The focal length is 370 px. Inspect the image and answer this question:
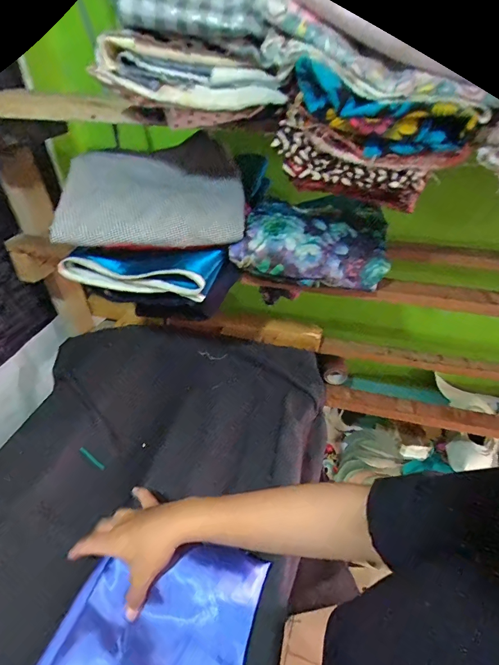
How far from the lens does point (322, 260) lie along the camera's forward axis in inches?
19.52

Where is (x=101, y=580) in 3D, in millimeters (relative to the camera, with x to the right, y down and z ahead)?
(-163, 274, 411)

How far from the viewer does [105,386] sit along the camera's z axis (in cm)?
66.1

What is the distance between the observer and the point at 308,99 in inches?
14.15

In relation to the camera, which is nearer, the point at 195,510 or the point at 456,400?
the point at 195,510

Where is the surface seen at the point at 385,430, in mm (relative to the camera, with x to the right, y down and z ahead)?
(323, 233, 887)

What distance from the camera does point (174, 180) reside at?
577 millimetres

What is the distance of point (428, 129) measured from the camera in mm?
339

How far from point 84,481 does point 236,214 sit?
18.32 inches

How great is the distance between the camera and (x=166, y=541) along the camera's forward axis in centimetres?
38.8

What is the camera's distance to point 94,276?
0.52 m

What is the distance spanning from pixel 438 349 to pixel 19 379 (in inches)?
40.29

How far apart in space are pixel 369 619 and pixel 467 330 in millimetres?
740

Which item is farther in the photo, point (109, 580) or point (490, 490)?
point (109, 580)

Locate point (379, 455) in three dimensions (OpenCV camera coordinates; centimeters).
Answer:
(27.7, 26.4, 79.7)

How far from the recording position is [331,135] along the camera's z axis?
1.249 ft

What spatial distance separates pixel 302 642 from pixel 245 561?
2.936ft

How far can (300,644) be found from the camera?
1.05 m

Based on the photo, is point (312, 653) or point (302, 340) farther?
point (312, 653)

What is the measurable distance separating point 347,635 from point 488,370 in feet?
1.96

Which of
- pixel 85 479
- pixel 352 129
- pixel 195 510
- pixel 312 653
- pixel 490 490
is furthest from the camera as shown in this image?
pixel 312 653

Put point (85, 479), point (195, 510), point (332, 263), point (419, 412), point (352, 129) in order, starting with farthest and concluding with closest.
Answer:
point (419, 412) → point (85, 479) → point (332, 263) → point (195, 510) → point (352, 129)

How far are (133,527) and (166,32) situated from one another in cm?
50.4
